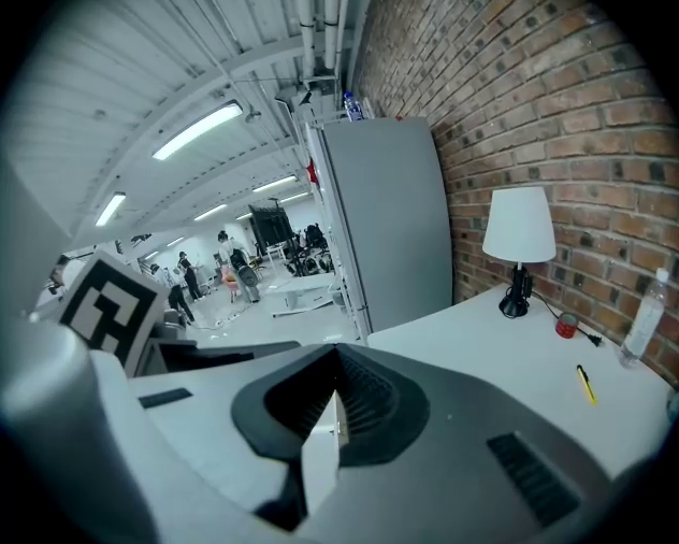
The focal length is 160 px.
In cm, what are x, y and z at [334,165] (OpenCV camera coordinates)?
(-1.8, -41.8, 56.4)

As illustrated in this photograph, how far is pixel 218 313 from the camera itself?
2808mm

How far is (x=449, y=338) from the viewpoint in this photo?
1.288 ft

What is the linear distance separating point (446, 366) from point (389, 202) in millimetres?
600

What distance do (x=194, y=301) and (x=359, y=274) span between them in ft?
16.868

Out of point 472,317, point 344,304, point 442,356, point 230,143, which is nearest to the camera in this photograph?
point 442,356

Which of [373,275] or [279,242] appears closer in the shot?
[373,275]

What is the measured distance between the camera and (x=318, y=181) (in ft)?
2.474

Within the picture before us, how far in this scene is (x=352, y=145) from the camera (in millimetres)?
544

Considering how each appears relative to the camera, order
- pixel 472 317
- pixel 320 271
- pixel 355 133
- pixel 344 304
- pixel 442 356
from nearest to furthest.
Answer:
pixel 442 356, pixel 472 317, pixel 355 133, pixel 344 304, pixel 320 271

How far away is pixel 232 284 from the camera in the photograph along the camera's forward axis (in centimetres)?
326.1

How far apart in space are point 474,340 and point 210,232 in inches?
198.26

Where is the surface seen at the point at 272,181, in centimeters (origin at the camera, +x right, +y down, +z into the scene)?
(-161.0, -216.8, 341.0)

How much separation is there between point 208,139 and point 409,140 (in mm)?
2828

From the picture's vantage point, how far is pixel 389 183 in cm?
60.0

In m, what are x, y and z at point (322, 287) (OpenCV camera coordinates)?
(-0.227, 0.213, 2.204)

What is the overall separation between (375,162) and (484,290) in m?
0.756

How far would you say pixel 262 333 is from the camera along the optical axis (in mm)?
1961

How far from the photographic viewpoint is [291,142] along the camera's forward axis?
2412mm

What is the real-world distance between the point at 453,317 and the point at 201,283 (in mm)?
5411

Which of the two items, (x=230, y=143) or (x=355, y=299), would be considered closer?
(x=355, y=299)

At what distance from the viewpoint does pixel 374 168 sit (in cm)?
57.8

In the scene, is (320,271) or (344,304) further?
(320,271)
